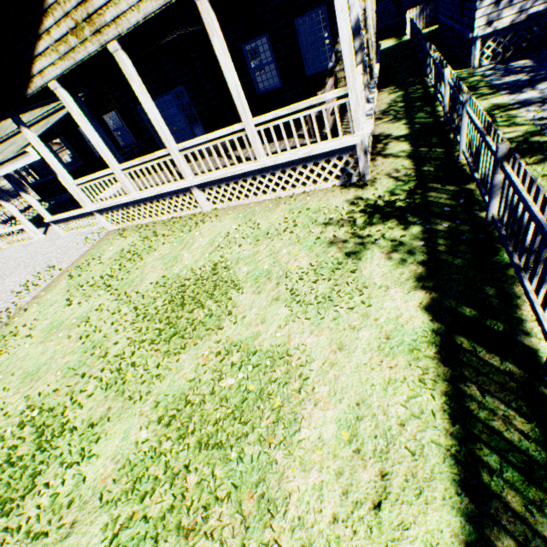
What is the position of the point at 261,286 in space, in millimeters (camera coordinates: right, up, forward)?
(-219, -252, 5199)

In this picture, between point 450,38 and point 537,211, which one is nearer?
point 537,211

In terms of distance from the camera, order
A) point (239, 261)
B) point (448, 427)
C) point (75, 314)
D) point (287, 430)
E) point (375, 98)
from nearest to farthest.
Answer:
point (448, 427) < point (287, 430) < point (239, 261) < point (75, 314) < point (375, 98)

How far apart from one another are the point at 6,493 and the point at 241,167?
24.8ft

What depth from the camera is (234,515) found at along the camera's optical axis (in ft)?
8.95

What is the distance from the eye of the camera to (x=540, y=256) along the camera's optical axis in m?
2.82

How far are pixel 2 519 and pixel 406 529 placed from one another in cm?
493

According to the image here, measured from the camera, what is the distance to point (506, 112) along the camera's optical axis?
692cm

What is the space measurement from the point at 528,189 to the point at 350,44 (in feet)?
13.8

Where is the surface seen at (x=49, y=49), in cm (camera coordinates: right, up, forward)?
(-551, 551, 675)

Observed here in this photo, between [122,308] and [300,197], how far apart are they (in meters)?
5.22

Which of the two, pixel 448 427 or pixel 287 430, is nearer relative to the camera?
pixel 448 427

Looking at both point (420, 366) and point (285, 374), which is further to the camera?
point (285, 374)

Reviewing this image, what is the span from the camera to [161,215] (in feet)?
32.3

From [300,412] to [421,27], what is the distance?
29.7 meters

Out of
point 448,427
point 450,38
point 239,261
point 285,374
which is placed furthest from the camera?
point 450,38

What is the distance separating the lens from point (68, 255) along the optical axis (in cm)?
1067

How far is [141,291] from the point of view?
21.8 feet

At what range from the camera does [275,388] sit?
3.58 meters

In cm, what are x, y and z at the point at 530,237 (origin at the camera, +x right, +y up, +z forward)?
(291, 41, 309)

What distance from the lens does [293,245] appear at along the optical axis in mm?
5840

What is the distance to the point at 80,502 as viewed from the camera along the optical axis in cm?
336

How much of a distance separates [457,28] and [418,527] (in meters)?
16.7
